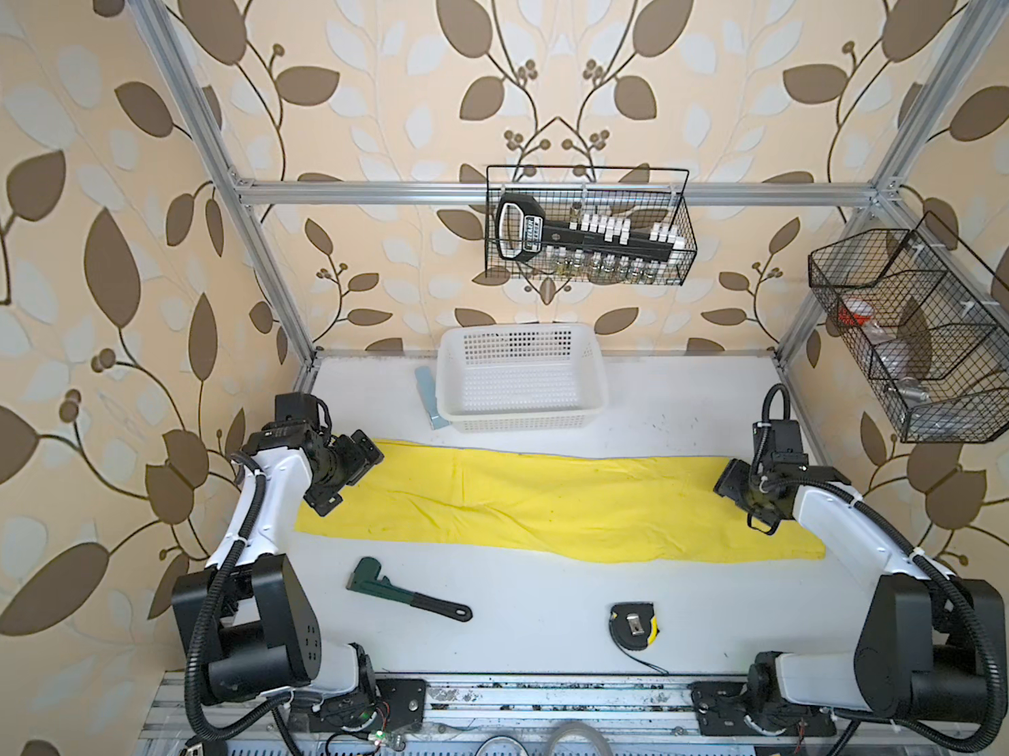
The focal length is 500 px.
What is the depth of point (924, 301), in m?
0.801
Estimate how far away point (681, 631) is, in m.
0.825
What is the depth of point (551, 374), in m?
1.193
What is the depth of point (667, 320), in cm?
119.3
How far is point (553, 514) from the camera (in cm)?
93.7
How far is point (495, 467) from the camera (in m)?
1.011
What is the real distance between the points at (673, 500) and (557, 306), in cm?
50.1
